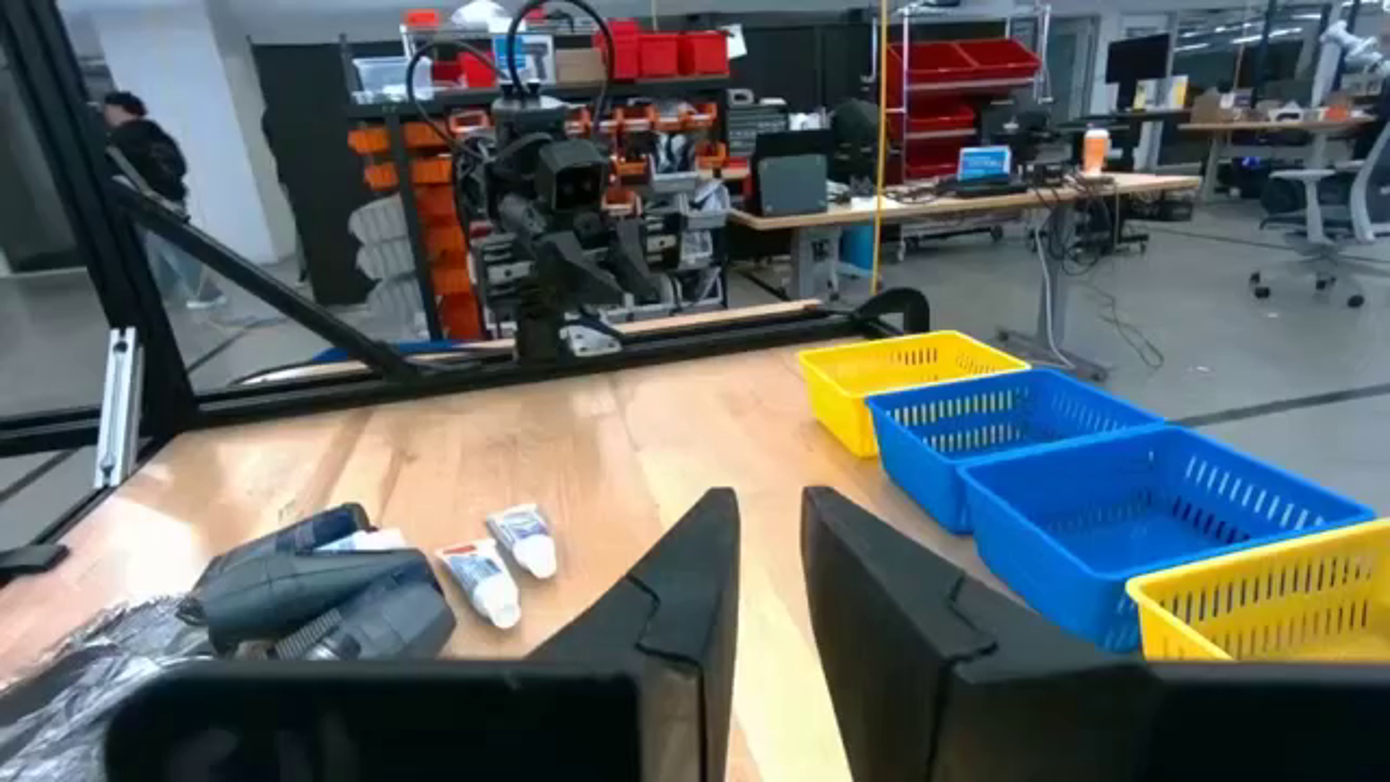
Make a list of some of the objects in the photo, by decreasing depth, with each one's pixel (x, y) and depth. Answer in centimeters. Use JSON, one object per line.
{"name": "red storage bin", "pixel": [924, 116], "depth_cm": 432.2}
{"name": "red storage bin", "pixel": [995, 59], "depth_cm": 428.7}
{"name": "black monitor", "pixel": [1130, 61], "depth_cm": 407.5}
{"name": "office chair", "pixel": [1347, 203], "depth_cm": 358.2}
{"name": "red storage bin", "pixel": [704, 53], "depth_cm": 228.0}
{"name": "red storage bin", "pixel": [659, 51], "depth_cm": 224.0}
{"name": "yellow plastic basket", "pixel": [839, 379], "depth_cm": 61.0}
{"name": "blue plastic basket", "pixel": [926, 435], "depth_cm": 50.7}
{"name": "white tube", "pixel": [522, 531], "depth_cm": 44.0}
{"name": "blue plastic basket", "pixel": [1065, 526], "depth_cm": 41.2}
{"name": "white tube", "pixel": [478, 568], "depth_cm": 40.3}
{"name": "yellow plastic basket", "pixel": [1325, 596], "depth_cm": 30.7}
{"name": "clear plastic bag", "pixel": [55, 717], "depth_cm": 29.9}

